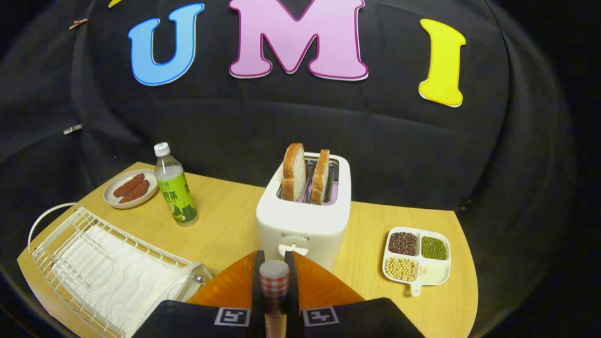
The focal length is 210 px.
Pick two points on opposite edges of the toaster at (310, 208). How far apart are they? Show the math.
Physical span ~ 12.0 cm
Endpoints: (260, 199), (348, 215)
Span in the image = sqrt((348 - 260)**2 + (215 - 199)**2) = 89 px
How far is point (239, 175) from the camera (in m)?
0.673
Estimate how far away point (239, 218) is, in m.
0.470
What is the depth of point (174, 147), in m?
0.680
